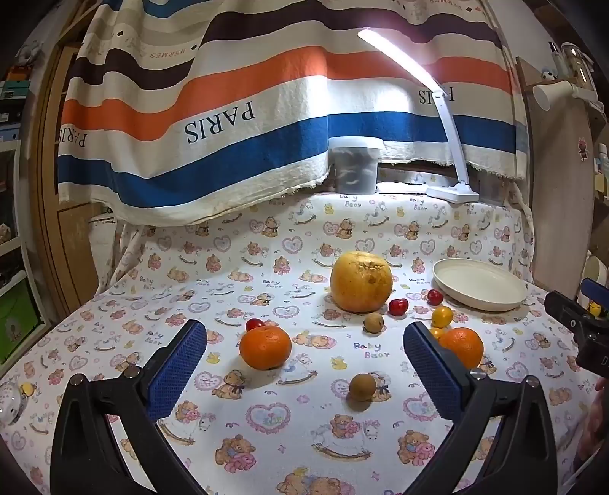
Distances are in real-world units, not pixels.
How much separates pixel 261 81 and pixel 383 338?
421mm

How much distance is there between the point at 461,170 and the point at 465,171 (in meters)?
0.01

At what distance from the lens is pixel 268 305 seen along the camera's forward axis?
1.078 feet

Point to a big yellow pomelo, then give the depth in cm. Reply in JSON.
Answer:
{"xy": [361, 281], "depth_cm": 27.7}

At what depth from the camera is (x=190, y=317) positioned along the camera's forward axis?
29.0cm

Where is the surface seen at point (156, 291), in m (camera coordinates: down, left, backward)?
(0.074, 0.287, -0.389)

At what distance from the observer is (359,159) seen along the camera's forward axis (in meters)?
0.38

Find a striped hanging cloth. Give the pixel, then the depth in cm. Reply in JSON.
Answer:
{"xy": [213, 126], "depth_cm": 32.5}

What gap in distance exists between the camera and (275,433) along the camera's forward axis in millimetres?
139

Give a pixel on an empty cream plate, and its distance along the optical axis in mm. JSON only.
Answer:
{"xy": [479, 284], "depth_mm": 340}

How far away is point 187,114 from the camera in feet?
0.95

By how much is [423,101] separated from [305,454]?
638 millimetres

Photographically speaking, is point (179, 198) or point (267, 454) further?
point (179, 198)

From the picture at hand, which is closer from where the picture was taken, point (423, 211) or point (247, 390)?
point (247, 390)

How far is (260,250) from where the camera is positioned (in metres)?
0.42

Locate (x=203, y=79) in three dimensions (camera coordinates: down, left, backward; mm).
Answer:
(-280, 159, -271)

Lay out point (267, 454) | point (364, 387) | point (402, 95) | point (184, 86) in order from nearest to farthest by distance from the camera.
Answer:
1. point (267, 454)
2. point (364, 387)
3. point (184, 86)
4. point (402, 95)

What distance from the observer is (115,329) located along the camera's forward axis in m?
0.25

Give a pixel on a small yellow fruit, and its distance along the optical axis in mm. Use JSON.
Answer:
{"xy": [442, 316], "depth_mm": 246}

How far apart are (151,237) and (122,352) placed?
0.880 feet

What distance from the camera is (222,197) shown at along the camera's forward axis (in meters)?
0.35
